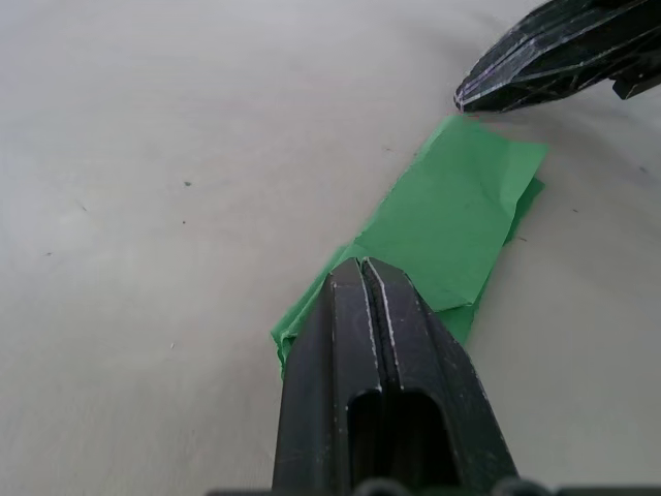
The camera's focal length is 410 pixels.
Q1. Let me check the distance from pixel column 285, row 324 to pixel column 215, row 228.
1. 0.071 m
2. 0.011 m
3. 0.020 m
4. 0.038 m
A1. 4

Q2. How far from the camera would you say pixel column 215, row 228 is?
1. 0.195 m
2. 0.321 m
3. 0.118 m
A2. 3

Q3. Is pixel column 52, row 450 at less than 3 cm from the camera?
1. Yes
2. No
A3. 2

